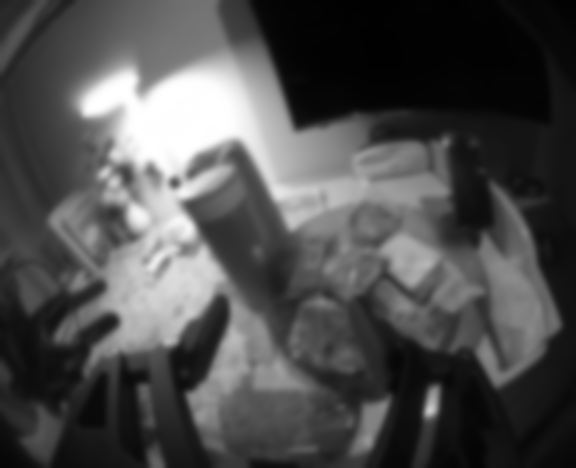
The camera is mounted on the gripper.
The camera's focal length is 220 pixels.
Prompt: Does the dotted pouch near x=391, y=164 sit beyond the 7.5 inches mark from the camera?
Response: yes

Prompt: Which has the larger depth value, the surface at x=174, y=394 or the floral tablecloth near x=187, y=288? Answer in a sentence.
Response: The floral tablecloth near x=187, y=288 is the more distant one.

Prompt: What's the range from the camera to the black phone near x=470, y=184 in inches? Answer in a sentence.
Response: That's 9.7 inches.

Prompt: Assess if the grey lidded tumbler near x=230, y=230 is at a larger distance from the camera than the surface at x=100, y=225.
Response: no

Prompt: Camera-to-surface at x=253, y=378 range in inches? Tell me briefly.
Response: 9.3 inches or so.

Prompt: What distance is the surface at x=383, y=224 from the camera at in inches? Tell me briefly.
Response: Maybe 10.8 inches.

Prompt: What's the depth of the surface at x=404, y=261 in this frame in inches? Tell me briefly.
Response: About 8.4 inches from the camera.

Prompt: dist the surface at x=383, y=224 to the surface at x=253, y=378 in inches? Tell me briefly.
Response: Looks like 10.3 inches.

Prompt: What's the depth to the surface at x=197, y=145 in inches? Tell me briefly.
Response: 21.5 inches, roughly.

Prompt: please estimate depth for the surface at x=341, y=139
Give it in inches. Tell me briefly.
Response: Somewhere near 20.7 inches.

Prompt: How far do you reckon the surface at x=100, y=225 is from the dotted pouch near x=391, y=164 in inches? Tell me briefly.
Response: Around 39.6 inches.

